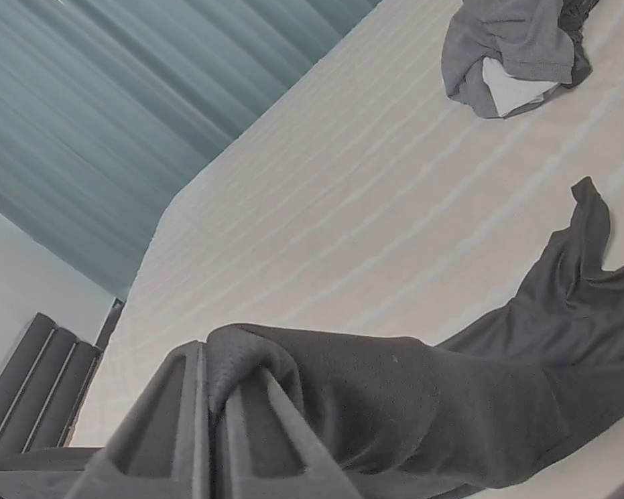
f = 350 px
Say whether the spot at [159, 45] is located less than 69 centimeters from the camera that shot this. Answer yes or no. No
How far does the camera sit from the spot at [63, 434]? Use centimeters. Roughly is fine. Roughly 171 centimeters
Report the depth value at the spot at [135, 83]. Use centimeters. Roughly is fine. Roughly 145 centimeters
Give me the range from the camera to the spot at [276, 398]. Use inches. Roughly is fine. Roughly 3 inches
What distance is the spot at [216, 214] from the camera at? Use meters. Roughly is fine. Roughly 1.03 meters
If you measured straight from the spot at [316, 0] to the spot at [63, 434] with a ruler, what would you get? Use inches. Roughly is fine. Roughly 109 inches
